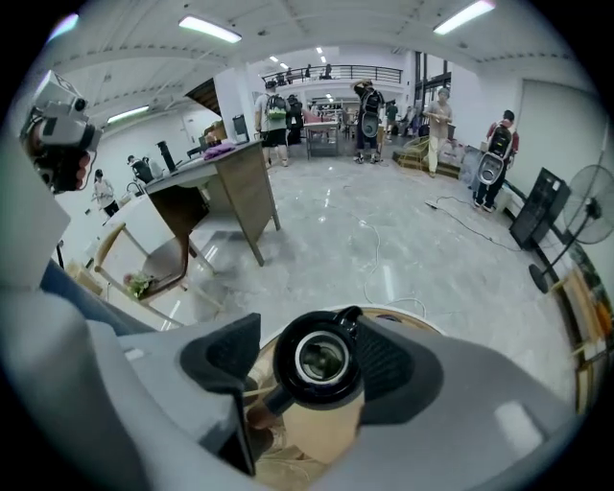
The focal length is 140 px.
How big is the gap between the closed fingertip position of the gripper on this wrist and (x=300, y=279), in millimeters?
885

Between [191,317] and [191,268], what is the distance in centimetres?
49.5

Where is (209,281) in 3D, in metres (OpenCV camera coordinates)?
(-0.775, 0.308, 1.008)

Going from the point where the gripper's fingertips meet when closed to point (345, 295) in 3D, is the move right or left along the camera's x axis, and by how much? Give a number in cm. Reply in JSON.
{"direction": "right", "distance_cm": 25.3}

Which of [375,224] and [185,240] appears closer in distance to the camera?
[185,240]

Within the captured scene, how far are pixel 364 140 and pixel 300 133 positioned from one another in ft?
6.391

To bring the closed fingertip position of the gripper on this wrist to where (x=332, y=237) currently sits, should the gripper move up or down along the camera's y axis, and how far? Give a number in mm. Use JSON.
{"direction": "up", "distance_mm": 102}

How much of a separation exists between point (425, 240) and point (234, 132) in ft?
15.709

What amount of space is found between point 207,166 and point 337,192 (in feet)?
5.149

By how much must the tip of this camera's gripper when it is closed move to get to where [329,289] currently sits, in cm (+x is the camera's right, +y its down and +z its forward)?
(15.7, 24.5, 79.1)

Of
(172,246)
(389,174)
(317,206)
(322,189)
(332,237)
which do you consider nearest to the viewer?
(172,246)

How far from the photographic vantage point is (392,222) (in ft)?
4.270

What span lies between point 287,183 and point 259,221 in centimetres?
140.1

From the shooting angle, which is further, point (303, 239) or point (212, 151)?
point (303, 239)

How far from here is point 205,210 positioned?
1.233 metres

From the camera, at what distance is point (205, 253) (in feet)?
4.008

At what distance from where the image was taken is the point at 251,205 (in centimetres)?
88.4

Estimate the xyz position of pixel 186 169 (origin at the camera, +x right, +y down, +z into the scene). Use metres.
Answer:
(-0.596, -0.368, 0.547)

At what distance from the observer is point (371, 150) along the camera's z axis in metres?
2.685

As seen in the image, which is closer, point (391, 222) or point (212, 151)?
point (212, 151)

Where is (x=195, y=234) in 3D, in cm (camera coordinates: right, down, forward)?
(-132.2, -10.2, 146.6)

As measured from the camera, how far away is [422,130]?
291.7cm

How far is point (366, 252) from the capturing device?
1072 millimetres

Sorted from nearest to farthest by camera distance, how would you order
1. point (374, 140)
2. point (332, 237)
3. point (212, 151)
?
point (212, 151) → point (332, 237) → point (374, 140)

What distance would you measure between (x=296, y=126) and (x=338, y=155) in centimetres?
143.9

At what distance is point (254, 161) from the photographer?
83.0cm

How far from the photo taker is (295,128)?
331.9 centimetres
